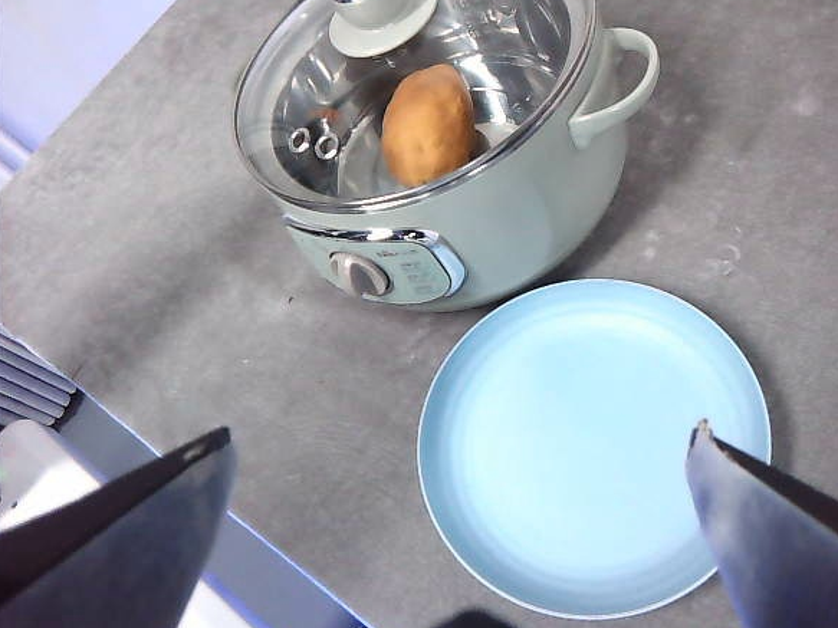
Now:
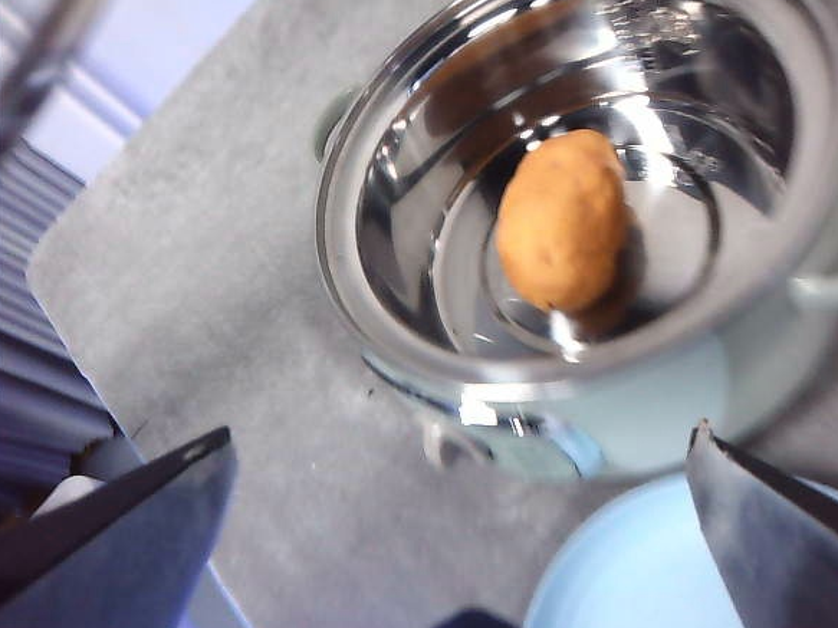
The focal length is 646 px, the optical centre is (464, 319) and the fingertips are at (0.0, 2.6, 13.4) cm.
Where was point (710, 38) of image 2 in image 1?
[516, 0]
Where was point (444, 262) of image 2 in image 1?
[345, 171]
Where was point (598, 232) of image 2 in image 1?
[454, 128]
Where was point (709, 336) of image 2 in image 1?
[516, 144]
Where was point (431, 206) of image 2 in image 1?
[334, 132]
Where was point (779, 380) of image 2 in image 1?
[584, 214]
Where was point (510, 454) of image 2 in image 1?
[402, 275]
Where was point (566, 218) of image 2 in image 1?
[430, 117]
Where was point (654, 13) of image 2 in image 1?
out of view
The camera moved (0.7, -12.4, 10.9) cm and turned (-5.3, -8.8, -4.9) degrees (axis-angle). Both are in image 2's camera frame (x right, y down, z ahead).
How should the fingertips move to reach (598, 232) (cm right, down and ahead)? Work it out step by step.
In image 1: (454, 128)
Lens distortion: small
Corrected for the turn = (454, 128) rotated by (5.3, 8.8, 4.9) degrees = (575, 62)
Parallax in y = 62 - 232 = -170 px
Pixels from centre = 62 - 319 = -257 px
Depth = (focal length * move down - pixels from centre * move ahead) / parallax = (646 * (-12.4) - (-257) * 10.9) / (-170) = (-8010.4 - (-2801.3)) / (-170) = -5209.1 / (-170) = 30.6 cm
Right of the camera = (x - centre x) * depth / focal length = (598 - 464) * 30.6 / 646 = 6.3 cm
Down from the camera = (y - centre y) * depth / focal length = (232 - 319) * 30.6 / 646 = -4.1 cm
From the fingertips = (right, down, depth) - fingertips = (6.3, -4.1, 30.6) - (0.0, 2.6, 13.4) = (6.3, -6.7, 17.2) cm
Between the fingers? no
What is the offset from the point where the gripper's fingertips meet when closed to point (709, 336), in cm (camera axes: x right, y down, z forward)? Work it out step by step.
In image 1: (516, 144)
Lens distortion: small
Corrected for the turn = (516, 144) rotated by (5.3, 8.8, 4.9) degrees = (640, 82)
Parallax in y = 82 - 336 = -254 px
Pixels from centre = 82 - 319 = -237 px
Depth = (focal length * move down - pixels from centre * move ahead) / parallax = (646 * (-12.4) - (-237) * 10.9) / (-254) = (-8010.4 - (-2583.3)) / (-254) = -5427.1 / (-254) = 21.4 cm
Right of the camera = (x - centre x) * depth / focal length = (709 - 464) * 21.4 / 646 = 8.1 cm
Down from the camera = (y - centre y) * depth / focal length = (336 - 319) * 21.4 / 646 = 0.6 cm
From the fingertips = (right, down, depth) - fingertips = (8.1, 0.6, 21.4) - (0.0, 2.6, 13.4) = (8.1, -2.0, 8.0) cm
Between the fingers? no
